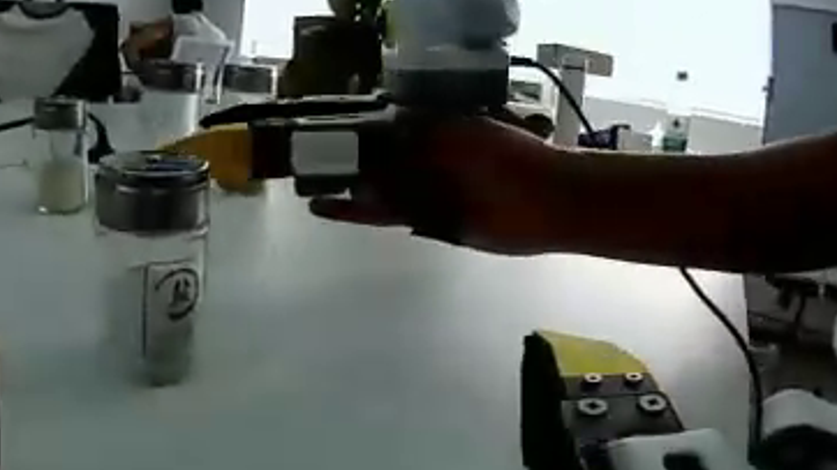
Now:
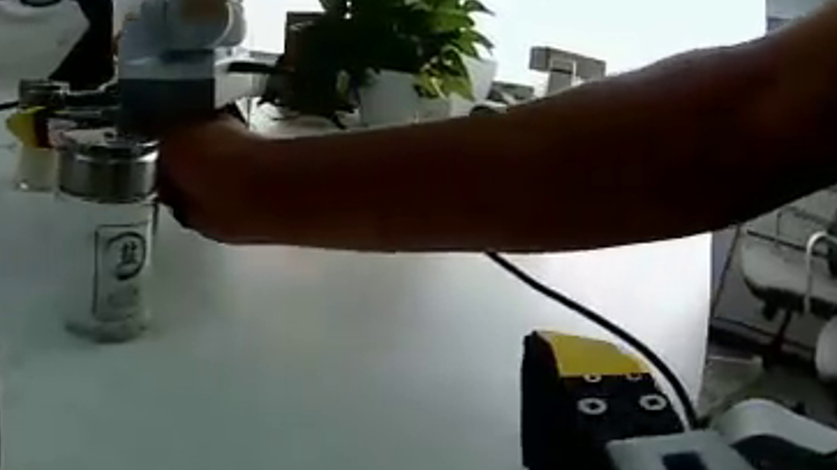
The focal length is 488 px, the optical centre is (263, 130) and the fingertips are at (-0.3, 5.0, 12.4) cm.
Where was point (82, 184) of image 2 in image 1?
[124, 216]
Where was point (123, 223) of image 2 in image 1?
[175, 259]
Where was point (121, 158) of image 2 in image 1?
[169, 188]
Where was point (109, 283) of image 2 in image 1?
[160, 323]
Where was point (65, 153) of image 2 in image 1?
[104, 184]
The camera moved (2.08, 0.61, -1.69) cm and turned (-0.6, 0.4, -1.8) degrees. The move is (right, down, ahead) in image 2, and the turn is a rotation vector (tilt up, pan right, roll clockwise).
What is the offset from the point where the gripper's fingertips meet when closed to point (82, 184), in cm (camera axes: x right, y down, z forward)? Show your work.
Same point in image 1: (124, 216)
Lens distortion: too large to triangulate
Depth by eye ≈ 17.8 cm
Right of the camera ≈ -7.0 cm
Down from the camera ≈ 2.1 cm
From the fingertips = (right, down, depth) - fingertips = (-7.0, 2.1, 17.8) - (-0.3, 5.0, 12.4) = (-6.7, -2.9, 5.4) cm
Is that point where the fingertips would close? no
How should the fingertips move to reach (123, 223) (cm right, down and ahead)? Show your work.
Same point in image 1: (175, 259)
Lens distortion: small
Without the rotation = (175, 259) rotated by (0.6, -0.4, 1.8) degrees = (168, 251)
Parallax in x = 168 - 123 = 45 px
Pixels from centre = 168 - 263 = -95 px
Depth = (focal length · move right - pixels from centre · move ahead) / parallax = (488 · 2.08 - (-95) · (-1.69)) / 45 = (1015.04 - 160.55) / 45 = 854.49 / 45 = 19.0 cm
Right of the camera ≈ -5.7 cm
Down from the camera ≈ 3.8 cm
From the fingertips = (right, down, depth) - fingertips = (-5.7, 3.8, 19.0) - (-0.3, 5.0, 12.4) = (-5.4, -1.2, 6.6) cm
Is that point where the fingertips would close? no
